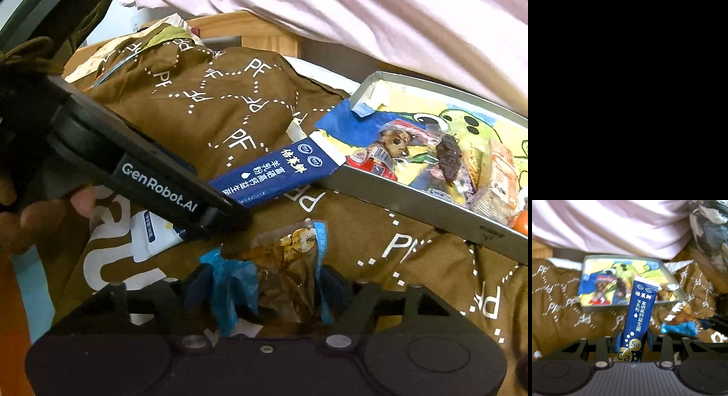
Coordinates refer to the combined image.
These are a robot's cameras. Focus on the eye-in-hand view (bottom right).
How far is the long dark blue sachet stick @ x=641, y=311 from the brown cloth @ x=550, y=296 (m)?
0.258 meters
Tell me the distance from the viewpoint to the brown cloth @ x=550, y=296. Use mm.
255 millimeters
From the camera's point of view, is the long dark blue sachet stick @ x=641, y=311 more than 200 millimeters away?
no
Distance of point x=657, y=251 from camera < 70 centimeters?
yes
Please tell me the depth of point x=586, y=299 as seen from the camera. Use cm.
29.5 centimeters
